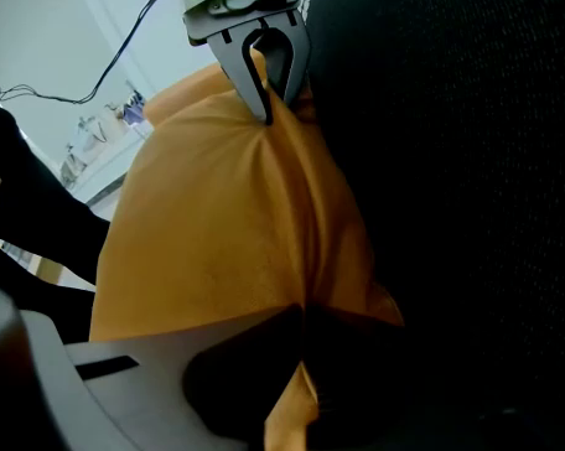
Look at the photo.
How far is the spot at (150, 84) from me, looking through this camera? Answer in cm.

98.8 centimeters

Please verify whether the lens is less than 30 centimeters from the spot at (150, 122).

no

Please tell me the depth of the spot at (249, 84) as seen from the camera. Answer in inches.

5.6 inches

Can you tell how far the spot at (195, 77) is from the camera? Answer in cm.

52.8 centimeters

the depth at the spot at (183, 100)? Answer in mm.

565 millimeters

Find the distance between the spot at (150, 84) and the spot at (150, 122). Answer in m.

0.789 meters

